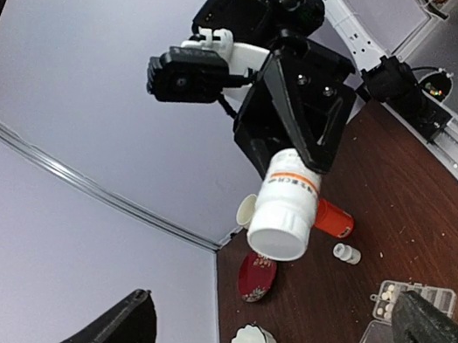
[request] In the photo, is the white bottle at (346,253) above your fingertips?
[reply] Yes.
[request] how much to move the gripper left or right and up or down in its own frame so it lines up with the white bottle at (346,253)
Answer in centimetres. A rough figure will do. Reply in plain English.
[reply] To line the gripper up with the white bottle at (346,253) in its own frame, it should move 13cm to the right and 27cm down.
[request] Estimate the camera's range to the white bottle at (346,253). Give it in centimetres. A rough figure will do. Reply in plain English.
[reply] Along the camera's viewing axis, the white bottle at (346,253) is 49cm out.
